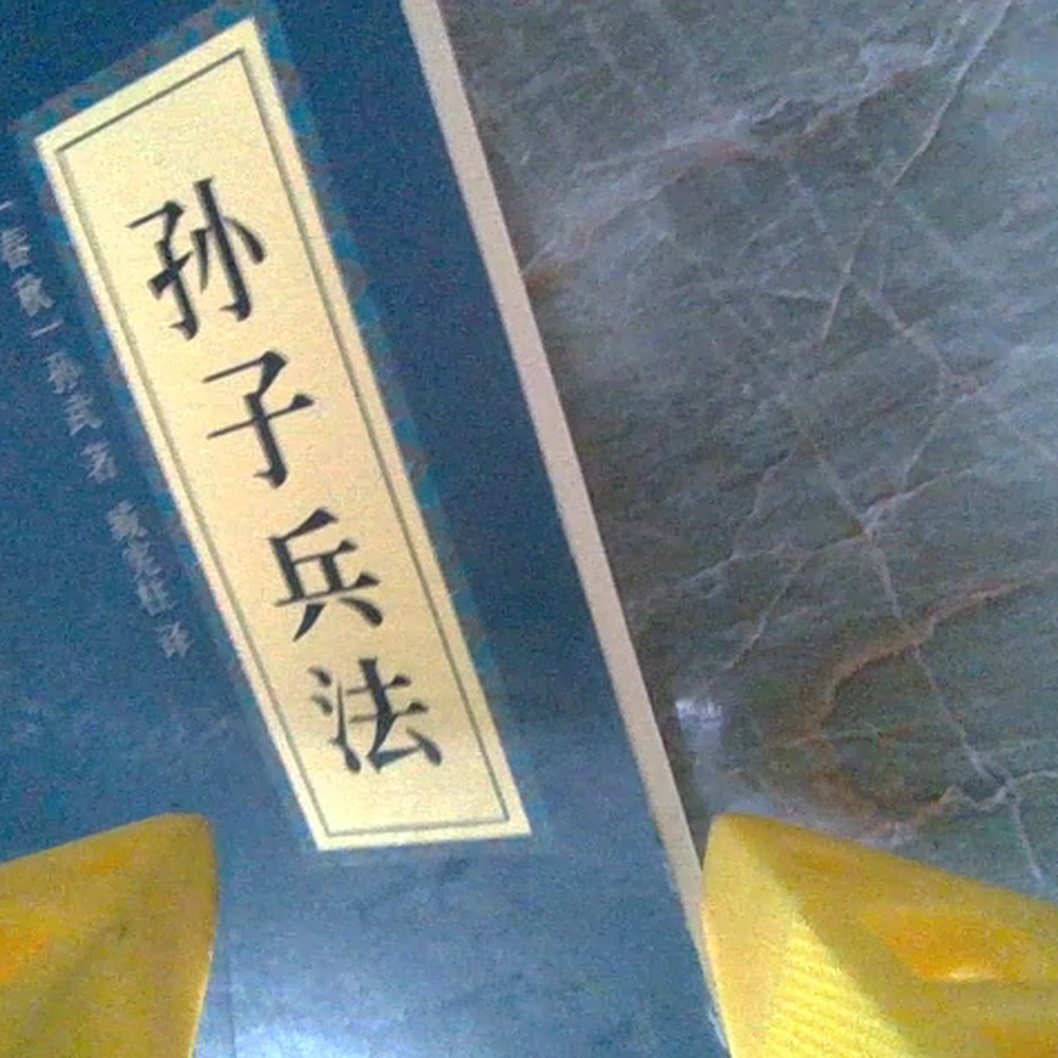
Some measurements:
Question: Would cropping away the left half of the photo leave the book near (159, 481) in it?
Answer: no

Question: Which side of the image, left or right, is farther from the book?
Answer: right

